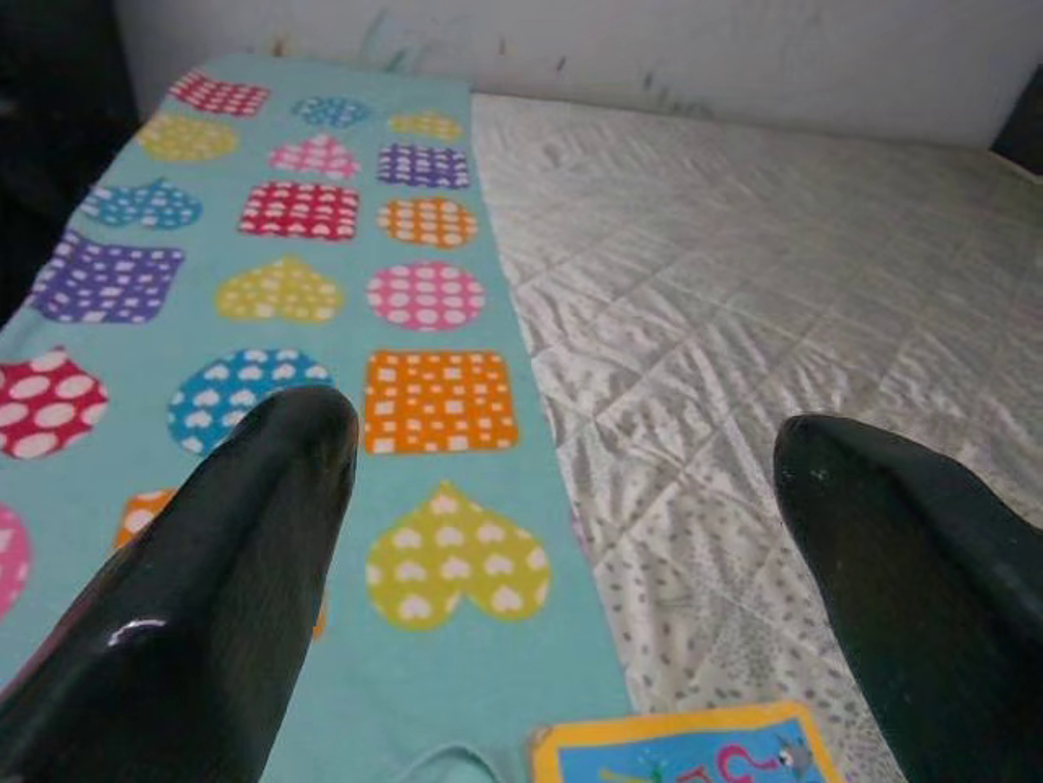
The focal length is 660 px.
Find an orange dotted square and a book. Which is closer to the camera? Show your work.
Orange dotted square: at (432, 400), depth ~ 59.6 cm
Book: at (766, 743), depth ~ 39.7 cm
Depths: 39.7 < 59.6
Closer: book
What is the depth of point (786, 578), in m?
0.501
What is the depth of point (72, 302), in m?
0.612
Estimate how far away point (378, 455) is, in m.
0.535
